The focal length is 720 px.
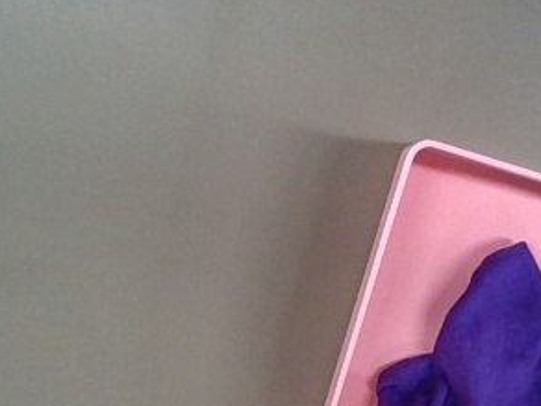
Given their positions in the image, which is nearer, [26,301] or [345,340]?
[345,340]

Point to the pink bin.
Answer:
[364,349]

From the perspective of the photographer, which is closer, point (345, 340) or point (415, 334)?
point (345, 340)

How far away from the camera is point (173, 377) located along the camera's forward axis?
604 mm

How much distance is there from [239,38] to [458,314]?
0.274 m

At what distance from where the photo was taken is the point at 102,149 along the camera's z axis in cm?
57.5

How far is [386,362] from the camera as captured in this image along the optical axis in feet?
1.937

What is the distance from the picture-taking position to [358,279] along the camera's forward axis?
1.901 feet

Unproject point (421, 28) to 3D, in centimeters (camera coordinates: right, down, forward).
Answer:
(11.5, -13.1, 54.4)

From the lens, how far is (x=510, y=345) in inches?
22.00

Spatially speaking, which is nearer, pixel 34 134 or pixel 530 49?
pixel 530 49

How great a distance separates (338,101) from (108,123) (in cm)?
17.7

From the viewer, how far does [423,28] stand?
0.544 m

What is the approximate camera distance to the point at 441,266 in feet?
1.881

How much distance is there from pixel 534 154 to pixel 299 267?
208 millimetres

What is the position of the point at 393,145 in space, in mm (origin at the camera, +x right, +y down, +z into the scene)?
(97, -44, 560)

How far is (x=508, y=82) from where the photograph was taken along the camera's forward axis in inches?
21.49

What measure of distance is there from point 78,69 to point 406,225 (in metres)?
0.279
